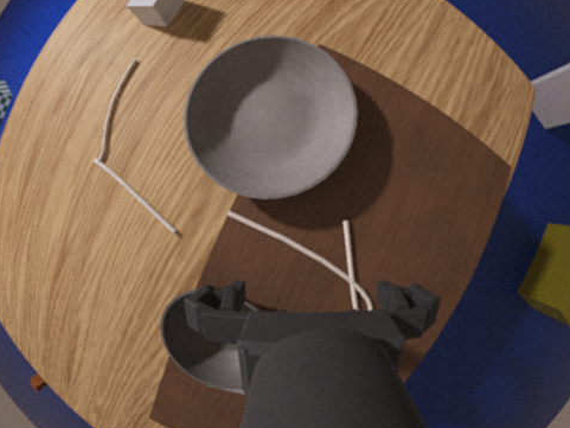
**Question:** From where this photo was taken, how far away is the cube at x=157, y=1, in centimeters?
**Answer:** Roughly 19.3 centimeters.

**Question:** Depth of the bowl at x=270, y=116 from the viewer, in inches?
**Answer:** Roughly 9.5 inches.

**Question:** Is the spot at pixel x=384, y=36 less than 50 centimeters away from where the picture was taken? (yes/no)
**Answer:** Yes.

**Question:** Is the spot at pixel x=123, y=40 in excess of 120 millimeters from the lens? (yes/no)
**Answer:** Yes.

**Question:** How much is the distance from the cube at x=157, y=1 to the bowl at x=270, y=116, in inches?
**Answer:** Roughly 8.2 inches.

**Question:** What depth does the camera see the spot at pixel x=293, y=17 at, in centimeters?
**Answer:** Roughly 23.5 centimeters.

